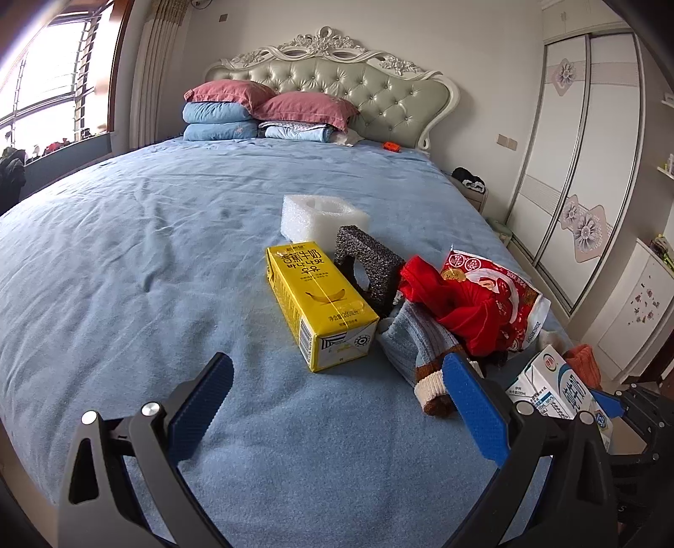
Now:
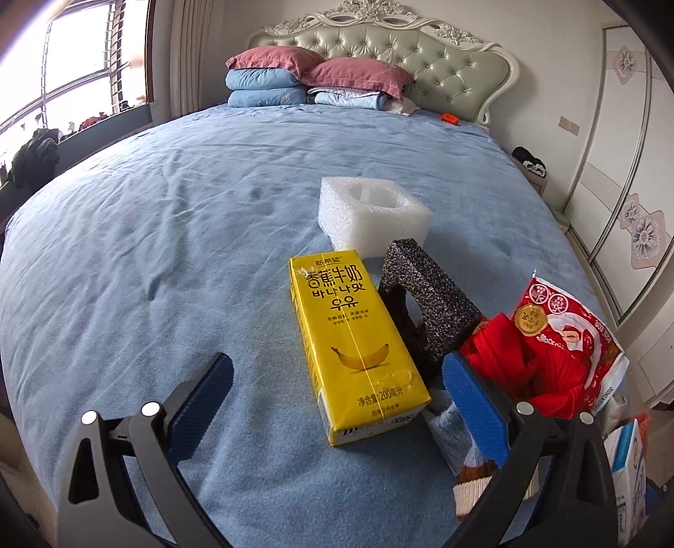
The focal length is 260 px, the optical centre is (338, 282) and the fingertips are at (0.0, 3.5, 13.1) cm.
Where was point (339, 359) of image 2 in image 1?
[312, 298]
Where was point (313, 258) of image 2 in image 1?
[284, 247]
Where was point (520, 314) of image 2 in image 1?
[443, 276]
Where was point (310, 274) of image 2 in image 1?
[283, 255]
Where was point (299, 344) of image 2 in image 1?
[276, 309]
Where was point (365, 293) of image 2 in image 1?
[324, 264]
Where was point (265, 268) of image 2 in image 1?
[243, 263]
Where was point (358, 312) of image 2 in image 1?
[321, 274]
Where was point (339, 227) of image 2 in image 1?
[300, 230]
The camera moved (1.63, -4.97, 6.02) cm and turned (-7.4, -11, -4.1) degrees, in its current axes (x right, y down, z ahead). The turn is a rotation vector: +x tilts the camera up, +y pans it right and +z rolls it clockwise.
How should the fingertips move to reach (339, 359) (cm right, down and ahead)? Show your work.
Same point in image 1: (312, 298)
Lens distortion: small
Corrected for the turn = (312, 298) rotated by (7.4, 11, 4.1) degrees = (362, 264)
Disparity in y = 264 - 359 = -95 px
Pixels from centre = 264 - 282 = -18 px
Depth = (focal length * move down - pixels from centre * move ahead) / disparity = (260 * (-4.97) - (-18) * 6.02) / (-95) = (-1292.2 - (-108.36)) / (-95) = -1183.84 / (-95) = 12.5 cm
Right of the camera = (x - centre x) * depth / focal length = (339 - 338) * 12.5 / 260 = 0.0 cm
Down from the camera = (y - centre y) * depth / focal length = (359 - 282) * 12.5 / 260 = 3.7 cm
Offset = (right, down, depth) - fingertips = (0.0, 3.7, 12.5) - (0.0, 3.5, 13.1) = (0.0, 0.2, -0.6) cm
Would the fingertips close on that exact spot? yes
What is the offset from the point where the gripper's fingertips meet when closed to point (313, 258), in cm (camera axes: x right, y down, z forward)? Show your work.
Same point in image 1: (284, 247)
Lens distortion: small
Corrected for the turn = (284, 247) rotated by (7.4, 11, 4.1) degrees = (338, 211)
Disparity in y = 211 - 258 = -47 px
Pixels from centre = 211 - 282 = -71 px
Depth = (focal length * move down - pixels from centre * move ahead) / disparity = (260 * (-4.97) - (-71) * 6.02) / (-47) = (-1292.2 - (-427.42)) / (-47) = -864.78 / (-47) = 18.4 cm
Right of the camera = (x - centre x) * depth / focal length = (313 - 338) * 18.4 / 260 = -1.8 cm
Down from the camera = (y - centre y) * depth / focal length = (258 - 282) * 18.4 / 260 = -1.7 cm
Offset = (right, down, depth) - fingertips = (-1.8, -1.7, 18.4) - (0.0, 3.5, 13.1) = (-1.8, -5.2, 5.3) cm
Would the fingertips close on that exact spot? no
